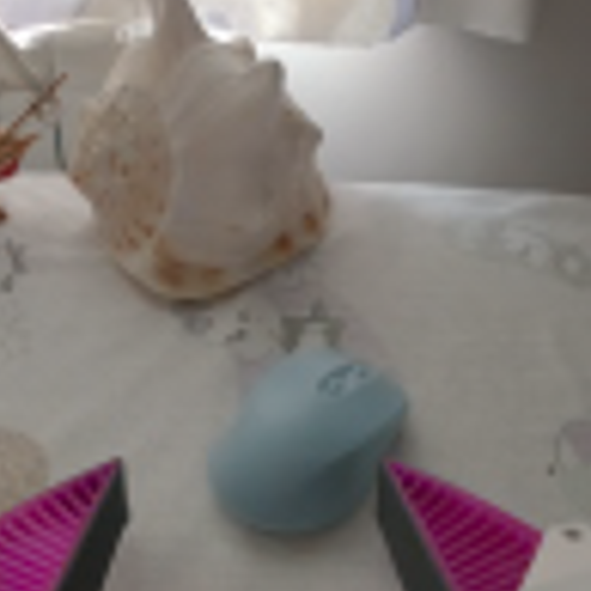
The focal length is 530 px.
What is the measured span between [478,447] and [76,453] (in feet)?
0.608

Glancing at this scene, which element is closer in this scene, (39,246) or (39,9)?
(39,246)

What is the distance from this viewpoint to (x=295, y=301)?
323mm

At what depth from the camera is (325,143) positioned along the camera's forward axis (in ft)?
2.248

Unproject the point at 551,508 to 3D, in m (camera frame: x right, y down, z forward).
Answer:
(0.118, 0.098, 0.209)

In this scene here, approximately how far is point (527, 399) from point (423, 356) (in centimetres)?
6.4

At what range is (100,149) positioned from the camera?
0.312 metres

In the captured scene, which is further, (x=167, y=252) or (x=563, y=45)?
(x=563, y=45)

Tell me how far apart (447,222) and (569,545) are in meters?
0.353

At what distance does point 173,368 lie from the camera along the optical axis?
0.873 ft

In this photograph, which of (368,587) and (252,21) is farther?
(252,21)

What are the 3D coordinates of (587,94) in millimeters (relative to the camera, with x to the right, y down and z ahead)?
(420, -275, 632)

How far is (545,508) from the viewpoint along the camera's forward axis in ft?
0.685

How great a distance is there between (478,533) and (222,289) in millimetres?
226

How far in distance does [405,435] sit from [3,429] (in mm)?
190

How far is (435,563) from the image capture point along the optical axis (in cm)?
10.0

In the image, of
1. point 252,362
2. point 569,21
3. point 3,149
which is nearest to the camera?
point 252,362

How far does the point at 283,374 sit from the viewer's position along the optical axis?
0.747 ft

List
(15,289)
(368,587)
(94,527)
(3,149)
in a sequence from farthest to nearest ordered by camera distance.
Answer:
(3,149) > (15,289) > (368,587) > (94,527)

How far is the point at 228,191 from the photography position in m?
0.293

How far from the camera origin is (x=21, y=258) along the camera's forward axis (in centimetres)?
33.2

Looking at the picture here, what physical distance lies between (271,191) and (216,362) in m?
0.103

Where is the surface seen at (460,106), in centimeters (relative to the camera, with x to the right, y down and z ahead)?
(22.2, -24.7, 65.4)
